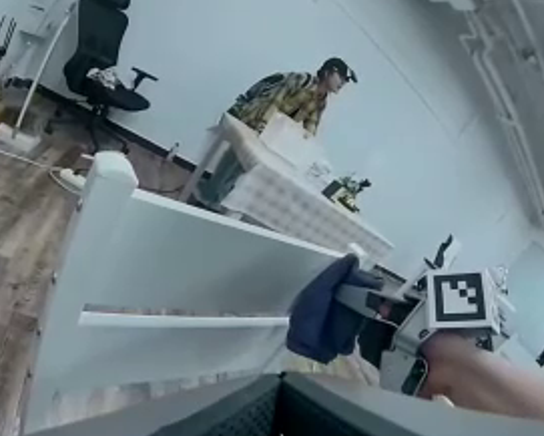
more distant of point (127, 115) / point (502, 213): Point (502, 213).
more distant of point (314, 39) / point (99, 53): Point (314, 39).
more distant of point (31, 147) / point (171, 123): Point (171, 123).
